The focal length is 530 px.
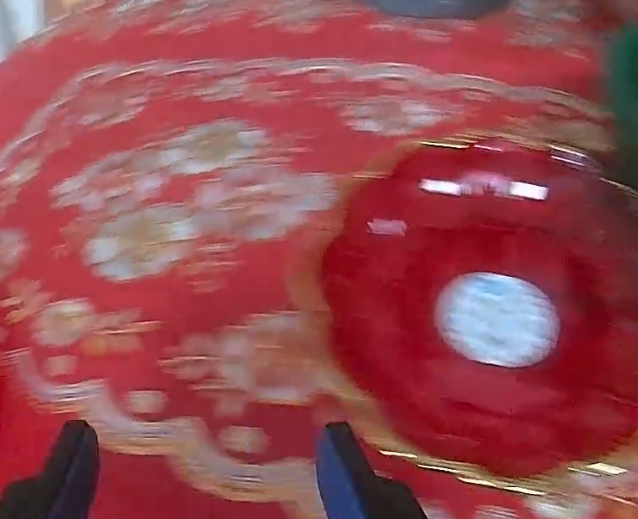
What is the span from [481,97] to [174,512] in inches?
11.14

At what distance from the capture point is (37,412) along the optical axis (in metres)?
0.21

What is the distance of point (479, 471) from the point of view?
17.7 cm

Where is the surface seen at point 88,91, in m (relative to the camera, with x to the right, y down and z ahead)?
(-0.183, -0.142, 0.393)

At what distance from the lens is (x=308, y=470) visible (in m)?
0.18

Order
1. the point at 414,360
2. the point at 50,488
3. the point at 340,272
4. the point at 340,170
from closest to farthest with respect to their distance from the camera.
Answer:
1. the point at 50,488
2. the point at 414,360
3. the point at 340,272
4. the point at 340,170

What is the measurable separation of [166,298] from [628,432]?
214 millimetres

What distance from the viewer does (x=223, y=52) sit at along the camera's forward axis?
1.282ft

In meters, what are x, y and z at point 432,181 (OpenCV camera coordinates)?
(0.052, -0.036, 0.238)

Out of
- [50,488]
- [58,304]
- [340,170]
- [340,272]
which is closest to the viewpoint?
[50,488]

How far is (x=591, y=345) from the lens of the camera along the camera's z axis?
199 mm

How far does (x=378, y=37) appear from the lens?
373 millimetres

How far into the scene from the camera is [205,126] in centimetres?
32.7

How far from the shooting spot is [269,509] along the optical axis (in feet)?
0.58

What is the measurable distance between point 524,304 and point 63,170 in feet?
0.96

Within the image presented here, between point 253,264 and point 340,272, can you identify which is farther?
point 253,264

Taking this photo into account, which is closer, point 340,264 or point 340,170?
point 340,264

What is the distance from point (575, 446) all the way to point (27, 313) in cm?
26.6

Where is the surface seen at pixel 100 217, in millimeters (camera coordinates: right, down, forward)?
(-125, -26, 287)

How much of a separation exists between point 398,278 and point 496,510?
106 millimetres

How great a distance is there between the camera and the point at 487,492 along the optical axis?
0.561 feet

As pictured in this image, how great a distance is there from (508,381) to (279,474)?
9.5 centimetres

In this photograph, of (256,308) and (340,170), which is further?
(340,170)
